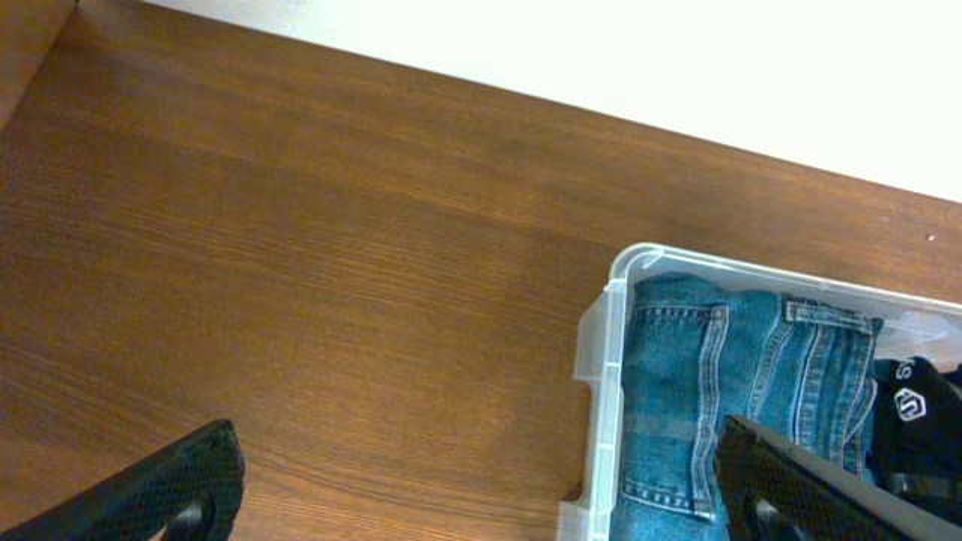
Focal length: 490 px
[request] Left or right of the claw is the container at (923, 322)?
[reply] Right.
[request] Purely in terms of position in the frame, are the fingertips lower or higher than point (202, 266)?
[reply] Lower.
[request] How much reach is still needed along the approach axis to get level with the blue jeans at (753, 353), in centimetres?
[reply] 21.2 centimetres.
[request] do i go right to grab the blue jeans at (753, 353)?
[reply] Yes.
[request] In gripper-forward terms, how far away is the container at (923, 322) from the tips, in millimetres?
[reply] 243 millimetres.
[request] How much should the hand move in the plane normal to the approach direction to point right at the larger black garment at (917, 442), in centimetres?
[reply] Right: 31.5 centimetres, down: 19.2 centimetres.
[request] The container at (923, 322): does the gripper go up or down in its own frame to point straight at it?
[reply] Down.
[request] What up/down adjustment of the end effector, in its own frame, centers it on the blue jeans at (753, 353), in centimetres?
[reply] Down: 13.0 centimetres.
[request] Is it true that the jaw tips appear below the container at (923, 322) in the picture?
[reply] Yes.
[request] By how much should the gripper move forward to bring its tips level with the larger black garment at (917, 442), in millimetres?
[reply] 190 millimetres.
